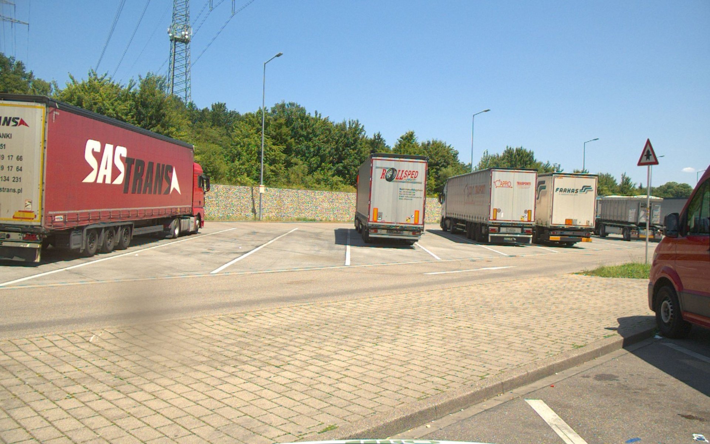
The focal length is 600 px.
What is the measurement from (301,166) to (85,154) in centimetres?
3771

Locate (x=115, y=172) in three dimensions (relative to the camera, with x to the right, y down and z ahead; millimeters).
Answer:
(-7773, -1374, 18919)

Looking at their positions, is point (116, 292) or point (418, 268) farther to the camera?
point (418, 268)

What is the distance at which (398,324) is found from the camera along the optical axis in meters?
7.80

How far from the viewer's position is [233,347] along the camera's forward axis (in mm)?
6319

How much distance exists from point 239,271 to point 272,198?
3388 cm

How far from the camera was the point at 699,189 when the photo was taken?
7.56 m

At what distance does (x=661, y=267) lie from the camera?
27.8 ft

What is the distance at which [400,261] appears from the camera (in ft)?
69.1

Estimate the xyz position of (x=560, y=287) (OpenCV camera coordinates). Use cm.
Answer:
(414, 136, 1238)

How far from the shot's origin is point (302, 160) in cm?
5618

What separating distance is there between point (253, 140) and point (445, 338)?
151 ft

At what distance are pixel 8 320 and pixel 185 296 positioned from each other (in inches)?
129

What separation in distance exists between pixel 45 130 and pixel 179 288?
5.69 m

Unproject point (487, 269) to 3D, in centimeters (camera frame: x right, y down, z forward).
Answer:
(376, 146, 1776)

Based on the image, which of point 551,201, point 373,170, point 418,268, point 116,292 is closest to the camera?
point 116,292

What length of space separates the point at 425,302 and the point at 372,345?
3.37m

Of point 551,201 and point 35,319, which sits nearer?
point 35,319

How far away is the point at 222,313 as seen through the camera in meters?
8.95

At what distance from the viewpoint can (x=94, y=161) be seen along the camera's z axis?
1735cm

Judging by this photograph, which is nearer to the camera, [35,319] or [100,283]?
[35,319]

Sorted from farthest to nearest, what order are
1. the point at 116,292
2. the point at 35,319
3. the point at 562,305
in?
the point at 116,292 → the point at 562,305 → the point at 35,319

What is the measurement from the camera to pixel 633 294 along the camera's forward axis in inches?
454
